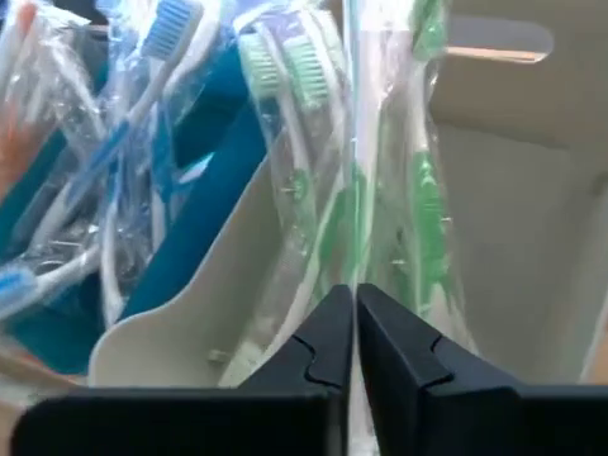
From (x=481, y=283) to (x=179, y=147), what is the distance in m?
0.16

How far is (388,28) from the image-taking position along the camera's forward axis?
0.14m

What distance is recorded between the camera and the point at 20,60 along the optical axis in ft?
0.87

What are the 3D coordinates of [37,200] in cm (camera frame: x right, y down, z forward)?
(-14.9, -1.5, 23.3)

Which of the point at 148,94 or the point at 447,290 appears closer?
the point at 447,290

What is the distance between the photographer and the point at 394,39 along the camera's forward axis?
0.479ft

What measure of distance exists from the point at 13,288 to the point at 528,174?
24.6 centimetres

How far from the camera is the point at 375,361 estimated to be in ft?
0.26

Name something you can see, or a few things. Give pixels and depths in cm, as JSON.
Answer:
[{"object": "white bin", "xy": [541, 241], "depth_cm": 17.7}]

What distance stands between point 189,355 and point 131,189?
0.284 feet

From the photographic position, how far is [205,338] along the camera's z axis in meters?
0.18

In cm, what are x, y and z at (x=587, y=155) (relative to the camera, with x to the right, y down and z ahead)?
(12.7, -3.3, 17.7)

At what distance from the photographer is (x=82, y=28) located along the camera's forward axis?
0.859 feet

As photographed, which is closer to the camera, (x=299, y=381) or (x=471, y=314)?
(x=299, y=381)

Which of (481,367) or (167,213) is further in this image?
(167,213)

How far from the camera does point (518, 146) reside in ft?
0.65

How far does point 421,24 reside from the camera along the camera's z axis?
148 mm

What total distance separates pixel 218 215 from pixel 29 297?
0.09 m
